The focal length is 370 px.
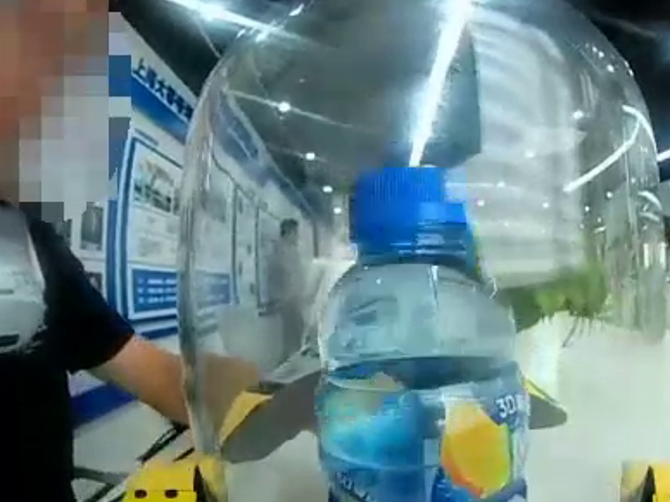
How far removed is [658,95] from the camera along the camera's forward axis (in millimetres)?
2200

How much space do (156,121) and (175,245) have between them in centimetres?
88.7

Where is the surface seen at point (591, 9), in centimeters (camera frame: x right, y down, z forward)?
(167.2, -186.9, 174.1)

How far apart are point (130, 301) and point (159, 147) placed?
1038 millimetres

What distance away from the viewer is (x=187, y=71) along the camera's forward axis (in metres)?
2.519

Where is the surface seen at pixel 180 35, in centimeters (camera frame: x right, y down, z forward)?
(-125.4, -159.5, 222.1)

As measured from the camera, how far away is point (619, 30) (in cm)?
178.8

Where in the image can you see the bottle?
[425, 451]

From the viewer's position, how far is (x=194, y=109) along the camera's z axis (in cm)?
273.3

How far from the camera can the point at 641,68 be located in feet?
6.629

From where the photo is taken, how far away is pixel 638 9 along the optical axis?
151.2cm

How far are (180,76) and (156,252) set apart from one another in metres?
1.337

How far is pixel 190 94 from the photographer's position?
8.693 ft

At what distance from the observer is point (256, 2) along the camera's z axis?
86.21 inches

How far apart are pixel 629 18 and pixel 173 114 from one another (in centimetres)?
342.2
